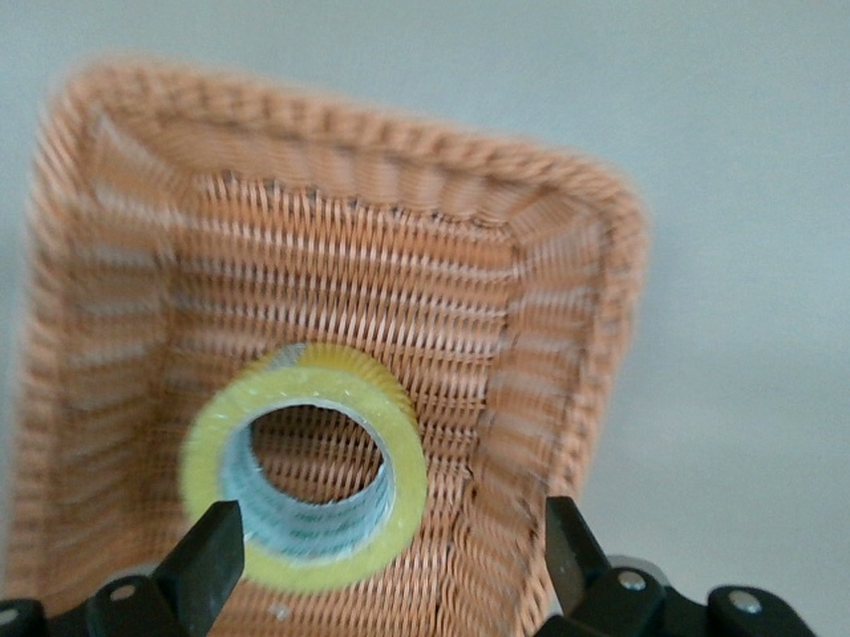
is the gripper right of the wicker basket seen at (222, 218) Yes.
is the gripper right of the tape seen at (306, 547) Yes.
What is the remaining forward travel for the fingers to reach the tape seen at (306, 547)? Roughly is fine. About 7 cm.
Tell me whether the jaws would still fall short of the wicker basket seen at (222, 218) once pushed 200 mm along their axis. No.
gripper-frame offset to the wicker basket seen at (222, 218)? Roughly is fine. Left by 9 cm; up by 10 cm; forward by 9 cm.
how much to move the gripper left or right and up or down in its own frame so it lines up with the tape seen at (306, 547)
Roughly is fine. Left by 5 cm; down by 6 cm.
